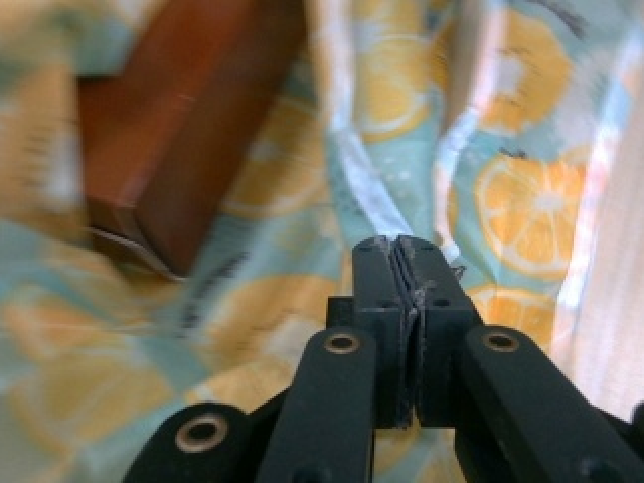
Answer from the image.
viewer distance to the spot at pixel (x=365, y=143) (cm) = 12.7
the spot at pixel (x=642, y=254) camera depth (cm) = 14.3
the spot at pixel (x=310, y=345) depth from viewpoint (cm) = 7.0
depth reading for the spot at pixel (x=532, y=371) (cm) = 6.0
